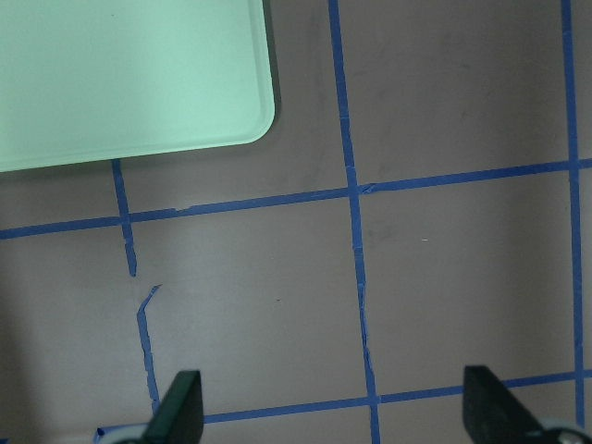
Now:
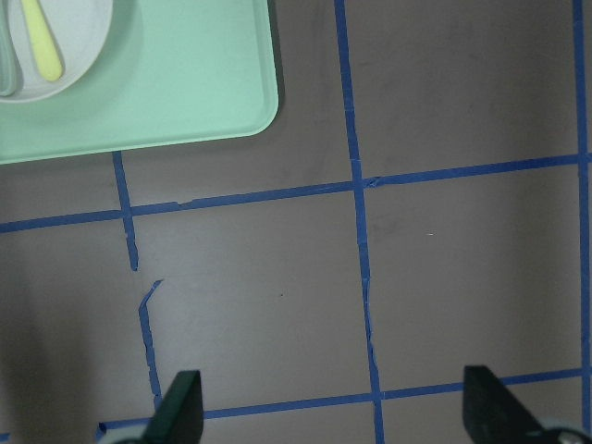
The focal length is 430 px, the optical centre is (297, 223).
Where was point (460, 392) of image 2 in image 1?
[458, 394]
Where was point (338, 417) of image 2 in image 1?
[334, 421]
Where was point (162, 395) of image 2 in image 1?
[160, 399]
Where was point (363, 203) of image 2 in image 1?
[359, 209]
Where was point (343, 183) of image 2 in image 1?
[339, 190]
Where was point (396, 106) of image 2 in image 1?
[390, 114]
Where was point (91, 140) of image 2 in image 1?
[90, 147]
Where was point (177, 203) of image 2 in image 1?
[175, 209]
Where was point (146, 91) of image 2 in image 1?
[145, 99]
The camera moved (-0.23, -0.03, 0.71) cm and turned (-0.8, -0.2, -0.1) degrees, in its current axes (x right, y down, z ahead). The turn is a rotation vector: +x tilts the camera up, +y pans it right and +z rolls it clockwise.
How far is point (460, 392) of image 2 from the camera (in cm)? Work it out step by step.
In image 1: (458, 394)
Lens distortion: small
With the camera's turn undone = (458, 394) rotated by (0.8, 0.2, 0.1) degrees = (459, 388)
Disparity in y = 388 − 392 = -4 px, too small to triangulate
Estimated depth ≈ 49.4 cm
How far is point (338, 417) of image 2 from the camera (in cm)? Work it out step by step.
In image 1: (334, 421)
Lens distortion: small
With the camera's turn undone = (334, 421) rotated by (0.8, 0.2, 0.1) degrees = (335, 414)
Disparity in x = 335 − 338 = -3 px, too small to triangulate
Estimated depth ≈ 49.6 cm
